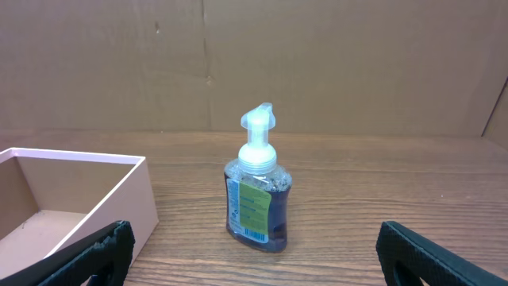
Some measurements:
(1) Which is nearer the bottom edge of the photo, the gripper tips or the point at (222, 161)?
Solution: the gripper tips
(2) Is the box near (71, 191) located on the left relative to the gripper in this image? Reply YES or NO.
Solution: YES
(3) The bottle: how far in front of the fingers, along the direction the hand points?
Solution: 6.4 inches
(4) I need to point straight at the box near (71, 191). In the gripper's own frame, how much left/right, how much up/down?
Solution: left 9.7 inches, down 5.3 inches
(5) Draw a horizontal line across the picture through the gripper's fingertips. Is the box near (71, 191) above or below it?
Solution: above
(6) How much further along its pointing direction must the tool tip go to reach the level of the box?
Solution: 8.5 inches
